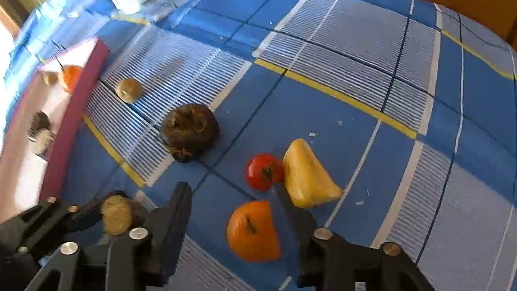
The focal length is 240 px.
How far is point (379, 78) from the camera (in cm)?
18.2
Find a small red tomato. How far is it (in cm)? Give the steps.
Location: (264, 171)
Edge pixels: (246, 181), (280, 161)
Apparent span = sqrt((280 - 246)**2 + (181 - 161)**2) = 39 px
Real span ~ 2.6 cm
Distance from the camera = focal length * real span / apparent span = 240 * 2.6 / 39 = 16.0 cm
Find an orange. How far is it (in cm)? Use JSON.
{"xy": [251, 234], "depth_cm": 12.3}
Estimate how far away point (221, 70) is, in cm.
23.4
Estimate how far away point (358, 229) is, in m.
0.134
